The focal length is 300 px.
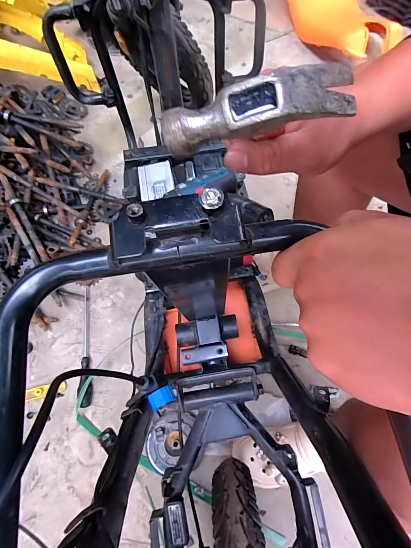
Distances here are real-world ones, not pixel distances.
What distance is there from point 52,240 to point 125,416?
622 millimetres

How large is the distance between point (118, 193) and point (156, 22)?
54.2 centimetres

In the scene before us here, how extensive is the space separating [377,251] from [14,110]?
1.067m

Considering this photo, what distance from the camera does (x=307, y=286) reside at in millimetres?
148

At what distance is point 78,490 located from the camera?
2.120 ft

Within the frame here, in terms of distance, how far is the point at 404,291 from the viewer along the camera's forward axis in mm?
114

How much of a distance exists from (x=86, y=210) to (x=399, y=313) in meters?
0.895

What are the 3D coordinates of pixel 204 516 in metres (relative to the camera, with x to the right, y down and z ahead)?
(0.001, 0.485, 0.579)

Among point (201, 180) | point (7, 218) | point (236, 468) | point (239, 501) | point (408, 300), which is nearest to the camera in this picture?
point (408, 300)

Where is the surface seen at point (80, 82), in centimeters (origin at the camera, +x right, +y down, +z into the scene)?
(-42.9, -66.2, 108.6)

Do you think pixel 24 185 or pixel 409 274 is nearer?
pixel 409 274

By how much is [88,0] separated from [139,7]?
0.227 feet

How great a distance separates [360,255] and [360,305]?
23mm

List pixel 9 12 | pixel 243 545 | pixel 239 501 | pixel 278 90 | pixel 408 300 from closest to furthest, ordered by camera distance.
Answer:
pixel 408 300, pixel 278 90, pixel 243 545, pixel 239 501, pixel 9 12

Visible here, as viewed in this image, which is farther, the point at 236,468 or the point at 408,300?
the point at 236,468

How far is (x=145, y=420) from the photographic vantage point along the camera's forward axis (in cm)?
35.9

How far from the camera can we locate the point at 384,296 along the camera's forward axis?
0.119 metres

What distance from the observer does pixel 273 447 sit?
1.406 ft

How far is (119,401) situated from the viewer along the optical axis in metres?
0.704

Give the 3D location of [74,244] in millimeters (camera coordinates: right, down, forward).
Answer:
(-349, -76, 832)

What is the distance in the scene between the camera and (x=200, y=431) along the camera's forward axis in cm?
43.5

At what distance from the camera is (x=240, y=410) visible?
1.441ft

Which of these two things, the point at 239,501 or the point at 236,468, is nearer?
the point at 239,501
